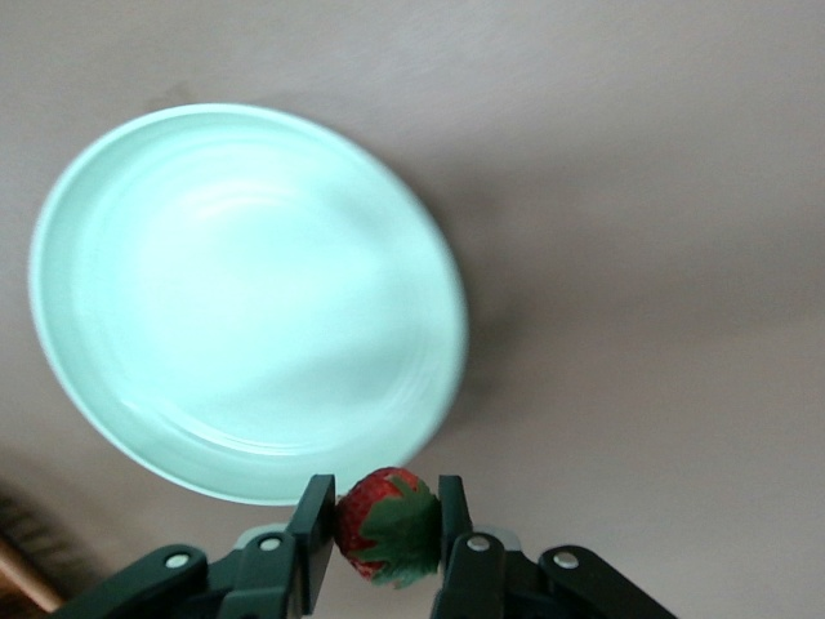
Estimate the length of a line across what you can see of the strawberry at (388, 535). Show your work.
Physical size ≈ 3.1 cm
Opposite edges: (386, 583), (391, 467)
Size in the image = sqrt((391 - 386)^2 + (583 - 467)^2) = 116 px
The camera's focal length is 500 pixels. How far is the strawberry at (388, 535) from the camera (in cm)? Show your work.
Depth = focal length * physical size / size in the image = 500 * 3.1 / 116 = 13.4 cm
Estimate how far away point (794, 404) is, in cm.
26.0
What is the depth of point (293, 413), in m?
0.262
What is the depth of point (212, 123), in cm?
20.4
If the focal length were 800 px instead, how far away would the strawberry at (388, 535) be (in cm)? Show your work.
Depth = focal length * physical size / size in the image = 800 * 3.1 / 116 = 21.4 cm
